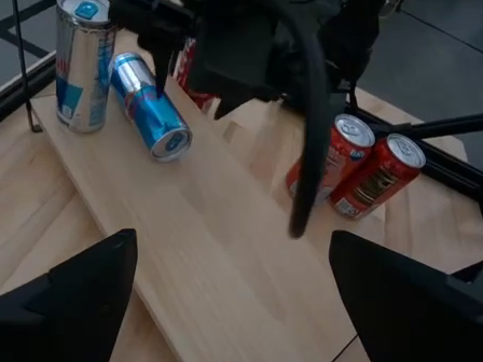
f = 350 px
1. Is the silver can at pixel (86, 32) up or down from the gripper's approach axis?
Up.
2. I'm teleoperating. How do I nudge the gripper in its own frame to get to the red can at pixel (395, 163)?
Right by 21.7 centimetres / down by 5.9 centimetres / forward by 30.5 centimetres.
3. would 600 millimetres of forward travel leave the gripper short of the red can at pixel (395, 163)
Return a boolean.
False
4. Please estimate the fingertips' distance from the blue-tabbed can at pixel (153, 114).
Approximately 29.1 centimetres.
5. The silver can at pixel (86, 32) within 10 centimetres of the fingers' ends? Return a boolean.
False
